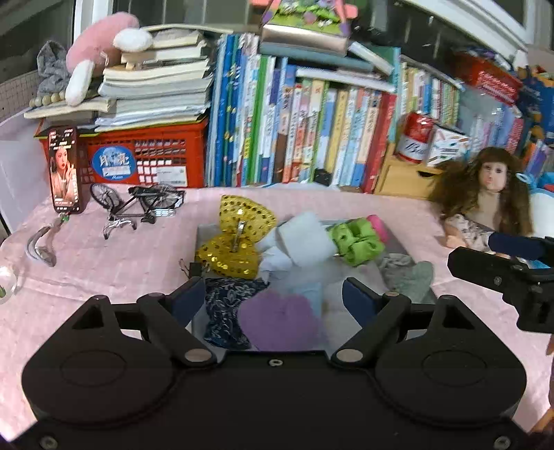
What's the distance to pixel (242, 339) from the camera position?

23.6 cm

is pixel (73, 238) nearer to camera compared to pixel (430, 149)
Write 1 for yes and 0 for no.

1

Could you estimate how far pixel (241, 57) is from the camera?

37.0 cm

